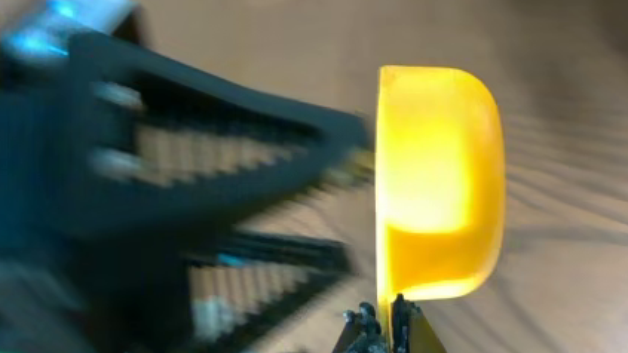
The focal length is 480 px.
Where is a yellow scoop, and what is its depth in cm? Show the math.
Location: (440, 140)
Edges: (440, 68), (440, 297)
Size in the image = 297 - 68 = 229 px
Actual size ≈ 5.2 cm
Depth = focal length × actual size / size in the image = 480 × 5.2 / 229 = 10.9 cm
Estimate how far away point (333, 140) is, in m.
0.124
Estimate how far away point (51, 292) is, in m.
0.082
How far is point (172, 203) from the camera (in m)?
0.092
